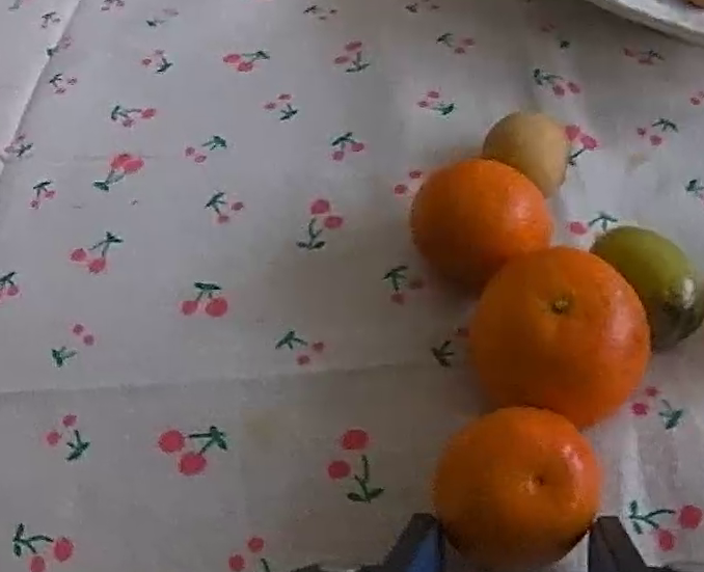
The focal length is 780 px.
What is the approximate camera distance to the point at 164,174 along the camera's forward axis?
0.834 ft

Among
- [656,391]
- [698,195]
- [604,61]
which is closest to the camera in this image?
[656,391]

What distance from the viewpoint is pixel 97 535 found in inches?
7.05

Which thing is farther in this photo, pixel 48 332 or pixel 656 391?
pixel 48 332

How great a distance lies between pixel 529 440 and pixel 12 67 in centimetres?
27.4

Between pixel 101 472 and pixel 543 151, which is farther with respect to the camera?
pixel 543 151

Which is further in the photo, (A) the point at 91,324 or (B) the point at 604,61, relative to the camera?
(B) the point at 604,61

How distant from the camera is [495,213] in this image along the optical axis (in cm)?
19.2

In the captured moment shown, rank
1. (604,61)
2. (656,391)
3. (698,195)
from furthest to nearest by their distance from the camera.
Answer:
(604,61) → (698,195) → (656,391)

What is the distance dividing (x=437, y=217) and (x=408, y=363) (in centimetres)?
3.9

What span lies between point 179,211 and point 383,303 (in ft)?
0.253

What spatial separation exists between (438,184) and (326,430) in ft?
0.226

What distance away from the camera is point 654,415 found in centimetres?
18.5

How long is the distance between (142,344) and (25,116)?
0.128 m

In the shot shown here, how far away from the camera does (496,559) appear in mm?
140

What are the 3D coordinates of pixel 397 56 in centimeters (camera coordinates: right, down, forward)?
(1.4, -8.5, 27.8)

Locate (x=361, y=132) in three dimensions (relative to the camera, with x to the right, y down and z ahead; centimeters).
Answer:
(0.2, -5.1, 25.7)

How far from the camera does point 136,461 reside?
0.191 metres

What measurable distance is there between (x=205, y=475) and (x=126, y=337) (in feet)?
0.166

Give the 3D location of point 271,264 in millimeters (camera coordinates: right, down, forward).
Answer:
(-24, -7, 227)

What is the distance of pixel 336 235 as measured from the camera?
0.758 feet

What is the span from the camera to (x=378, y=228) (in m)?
0.230

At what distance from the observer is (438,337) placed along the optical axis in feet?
0.673
